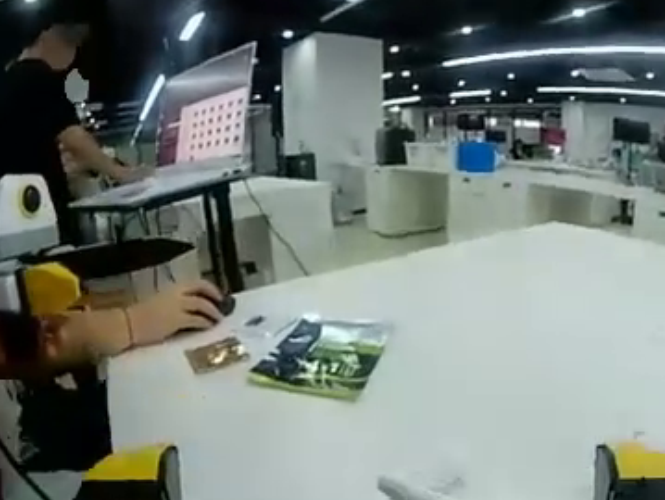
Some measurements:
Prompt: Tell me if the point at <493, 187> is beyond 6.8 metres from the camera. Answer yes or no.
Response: no

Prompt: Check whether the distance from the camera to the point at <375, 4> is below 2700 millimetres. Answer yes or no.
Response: no

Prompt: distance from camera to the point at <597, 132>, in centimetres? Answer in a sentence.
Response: From the viewpoint of this photo, the point at <597, 132> is 457.9 centimetres away.

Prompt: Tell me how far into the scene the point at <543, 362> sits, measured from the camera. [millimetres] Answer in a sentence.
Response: The distance from the camera to the point at <543, 362> is 352 millimetres.

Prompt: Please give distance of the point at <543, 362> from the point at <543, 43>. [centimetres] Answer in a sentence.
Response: The direct distance between the point at <543, 362> and the point at <543, 43> works out to 531.0 centimetres.

